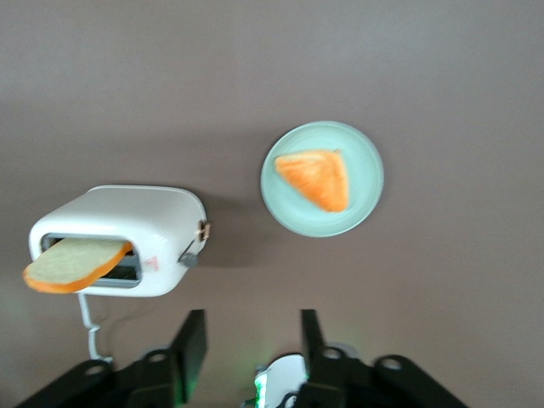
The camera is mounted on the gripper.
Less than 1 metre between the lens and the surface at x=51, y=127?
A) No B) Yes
B)

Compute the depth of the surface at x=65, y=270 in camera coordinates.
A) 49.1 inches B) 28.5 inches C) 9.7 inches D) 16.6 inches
D)

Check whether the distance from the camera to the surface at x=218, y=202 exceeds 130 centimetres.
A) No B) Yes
A)

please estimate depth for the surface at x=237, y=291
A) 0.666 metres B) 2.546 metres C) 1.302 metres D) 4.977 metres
A)

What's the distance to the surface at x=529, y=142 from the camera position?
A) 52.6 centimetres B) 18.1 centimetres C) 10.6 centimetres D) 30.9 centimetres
A)

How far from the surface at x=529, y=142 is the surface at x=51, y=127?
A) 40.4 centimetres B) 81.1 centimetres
B)

